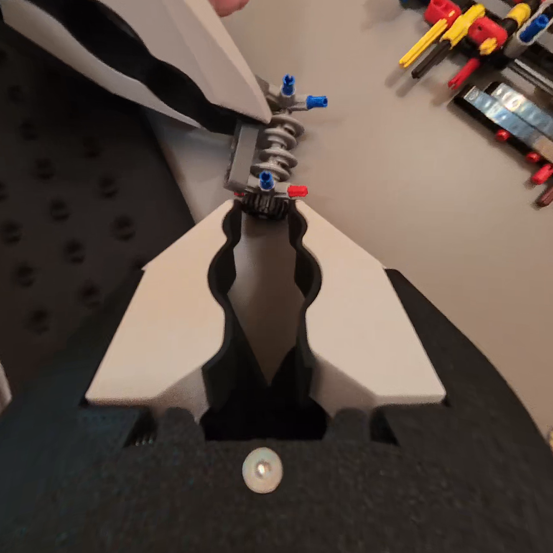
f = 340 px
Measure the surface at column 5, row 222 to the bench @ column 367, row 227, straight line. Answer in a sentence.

Going straight from the surface at column 5, row 222 to the bench @ column 367, row 227 covers 6.5 inches.

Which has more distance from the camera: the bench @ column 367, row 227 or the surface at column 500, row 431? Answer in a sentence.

Comparing the bench @ column 367, row 227 and the surface at column 500, row 431, the more distant object is the bench @ column 367, row 227.

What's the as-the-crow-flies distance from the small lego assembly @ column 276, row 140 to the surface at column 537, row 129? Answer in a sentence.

In the real scene, the small lego assembly @ column 276, row 140 and the surface at column 537, row 129 are separated by 4.5 inches, point to point.

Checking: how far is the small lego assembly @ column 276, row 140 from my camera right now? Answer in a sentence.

In camera coordinates, the small lego assembly @ column 276, row 140 has a depth of 5.5 inches.

